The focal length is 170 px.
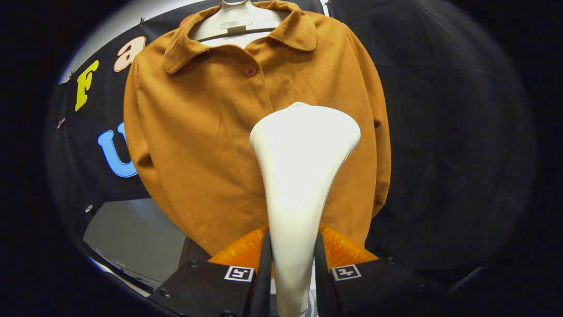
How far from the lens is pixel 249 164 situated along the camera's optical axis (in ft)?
0.753

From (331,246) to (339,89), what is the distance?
0.223 m

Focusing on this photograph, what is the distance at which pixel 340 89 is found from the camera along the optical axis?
215 mm

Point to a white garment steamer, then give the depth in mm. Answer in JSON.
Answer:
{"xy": [299, 168], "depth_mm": 124}

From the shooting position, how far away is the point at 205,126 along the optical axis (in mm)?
204

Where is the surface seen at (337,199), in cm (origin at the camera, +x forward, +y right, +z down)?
(25.8, 9.1, 7.7)

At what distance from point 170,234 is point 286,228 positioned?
0.277 m

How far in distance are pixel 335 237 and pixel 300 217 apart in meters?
0.033

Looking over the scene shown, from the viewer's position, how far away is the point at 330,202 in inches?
10.07

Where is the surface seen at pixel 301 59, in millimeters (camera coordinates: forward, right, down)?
(197, 26, -157)

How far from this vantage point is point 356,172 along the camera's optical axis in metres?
0.254

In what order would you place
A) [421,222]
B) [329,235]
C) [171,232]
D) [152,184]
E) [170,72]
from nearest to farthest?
[329,235]
[170,72]
[152,184]
[171,232]
[421,222]

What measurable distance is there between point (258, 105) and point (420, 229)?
0.806m

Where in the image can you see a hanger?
(235, 18)

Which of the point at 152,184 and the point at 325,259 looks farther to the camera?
the point at 152,184

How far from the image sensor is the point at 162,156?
0.664 feet

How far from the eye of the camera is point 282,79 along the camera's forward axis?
0.201 meters

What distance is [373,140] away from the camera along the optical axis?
9.59 inches

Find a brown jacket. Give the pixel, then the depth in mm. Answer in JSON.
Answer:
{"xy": [201, 137], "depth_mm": 207}

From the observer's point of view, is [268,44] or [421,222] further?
[421,222]
